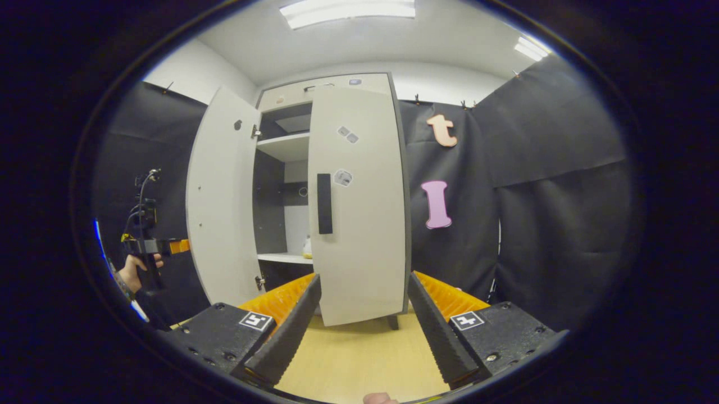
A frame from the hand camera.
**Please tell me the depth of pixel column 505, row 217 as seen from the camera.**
79.5 cm

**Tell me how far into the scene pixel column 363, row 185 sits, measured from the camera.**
43.2 cm

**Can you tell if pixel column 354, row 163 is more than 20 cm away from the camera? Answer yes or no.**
Yes

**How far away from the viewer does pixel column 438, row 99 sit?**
104.1 cm

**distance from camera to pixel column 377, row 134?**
44.9 cm

